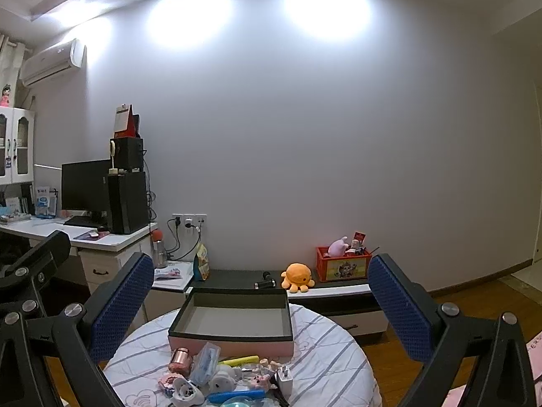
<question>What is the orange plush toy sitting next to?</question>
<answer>The orange plush toy is sitting next to a red box with toys in it.</answer>
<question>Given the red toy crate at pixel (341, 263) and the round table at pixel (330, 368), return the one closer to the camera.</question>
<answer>The round table</answer>
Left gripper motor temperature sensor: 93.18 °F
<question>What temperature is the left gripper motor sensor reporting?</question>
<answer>The left gripper motor sensor is reporting 93.18 °F.</answer>
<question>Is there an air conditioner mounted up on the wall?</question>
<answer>Yes, a white air conditioner is mounted high on the wall at the left.</answer>
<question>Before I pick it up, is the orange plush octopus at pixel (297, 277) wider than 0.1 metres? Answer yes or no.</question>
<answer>Yes</answer>
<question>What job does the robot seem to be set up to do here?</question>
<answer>It looks set up to sort the small items on the table into the open box.</answer>
